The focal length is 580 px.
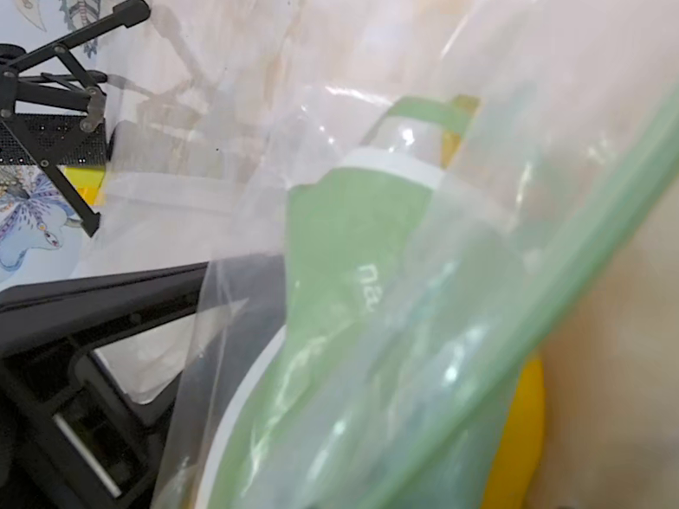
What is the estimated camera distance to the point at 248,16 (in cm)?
25.5

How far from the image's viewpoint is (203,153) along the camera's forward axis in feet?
0.989

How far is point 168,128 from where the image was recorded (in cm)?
36.5

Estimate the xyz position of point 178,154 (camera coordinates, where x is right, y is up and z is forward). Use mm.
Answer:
(-84, 52, 337)

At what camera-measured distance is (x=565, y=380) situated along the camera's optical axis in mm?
100

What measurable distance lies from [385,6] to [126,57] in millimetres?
378

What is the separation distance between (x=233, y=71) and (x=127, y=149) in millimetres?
221

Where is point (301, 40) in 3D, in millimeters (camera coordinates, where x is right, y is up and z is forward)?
(-12, 71, 207)

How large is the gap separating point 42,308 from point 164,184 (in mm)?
217

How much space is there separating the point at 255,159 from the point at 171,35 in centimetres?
17.3

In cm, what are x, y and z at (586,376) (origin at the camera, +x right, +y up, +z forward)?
(4.3, -2.0, 9.6)

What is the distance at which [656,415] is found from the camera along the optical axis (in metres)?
0.084

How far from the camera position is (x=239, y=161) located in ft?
0.837

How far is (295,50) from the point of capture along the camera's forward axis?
0.211 meters

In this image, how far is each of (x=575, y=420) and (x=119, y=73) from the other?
0.491 m

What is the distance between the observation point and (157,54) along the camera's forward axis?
1.314 feet

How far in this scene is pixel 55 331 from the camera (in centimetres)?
14.5
